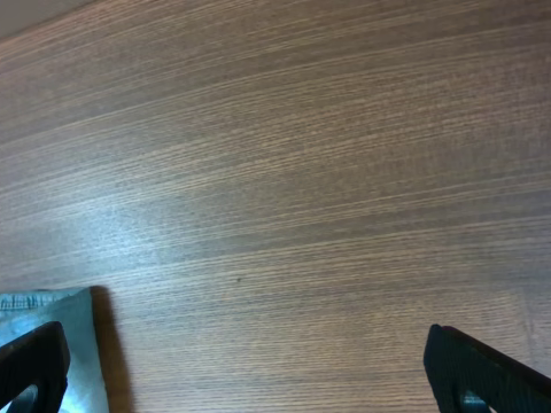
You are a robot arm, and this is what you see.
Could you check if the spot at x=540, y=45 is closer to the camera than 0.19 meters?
no
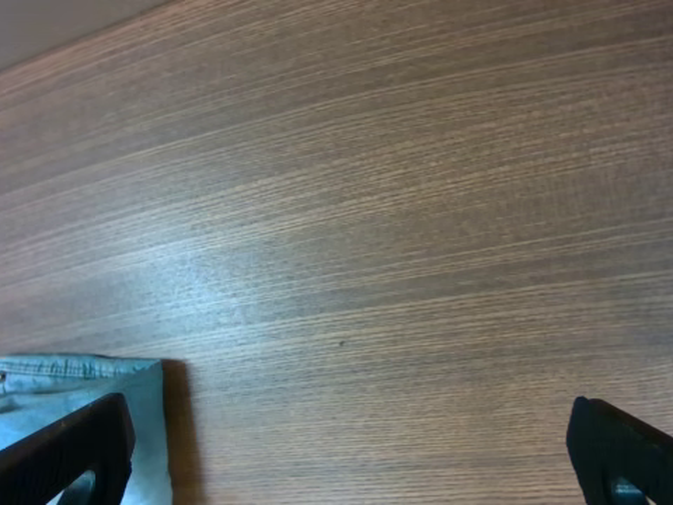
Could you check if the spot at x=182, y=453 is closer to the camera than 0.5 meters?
yes
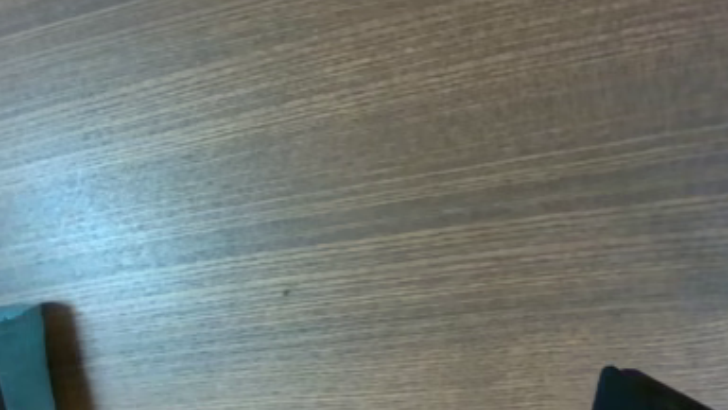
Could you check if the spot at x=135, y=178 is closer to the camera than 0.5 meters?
yes
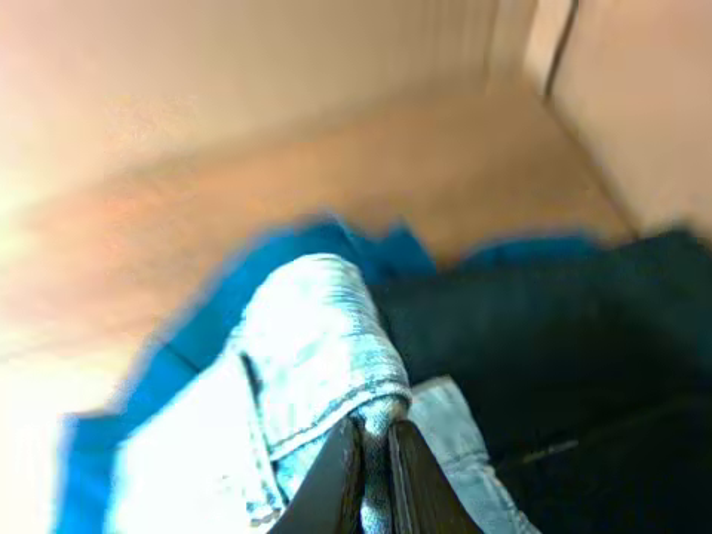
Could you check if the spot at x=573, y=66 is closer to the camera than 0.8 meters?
yes
